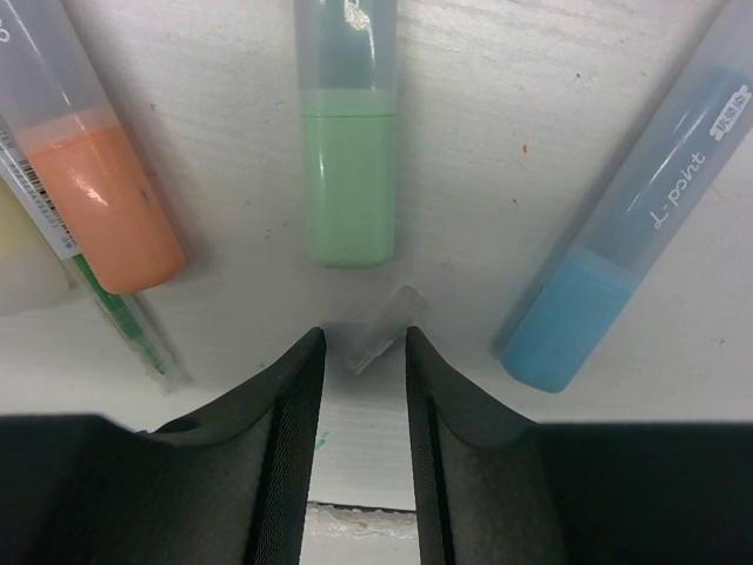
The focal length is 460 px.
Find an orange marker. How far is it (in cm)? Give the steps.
Location: (55, 108)
Edge pixels: (33, 165), (119, 122)
Size in pixels = sqrt((119 - 33)**2 + (165 - 122)**2) = 96 px
Physical size ~ 2.3 cm
Distance = focal length * physical size / size in pixels = 460 * 2.3 / 96 = 11.0 cm
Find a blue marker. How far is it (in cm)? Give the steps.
Location: (701, 120)
Edge pixels: (615, 177), (682, 221)
Size in pixels = sqrt((682 - 615)**2 + (221 - 177)**2) = 80 px
Physical size ~ 2.2 cm
Distance = focal length * physical size / size in pixels = 460 * 2.2 / 80 = 12.7 cm
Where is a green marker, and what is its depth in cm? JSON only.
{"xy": [346, 35], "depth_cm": 10.2}
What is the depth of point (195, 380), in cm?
15.6
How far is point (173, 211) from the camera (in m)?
0.131
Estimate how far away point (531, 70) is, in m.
0.121
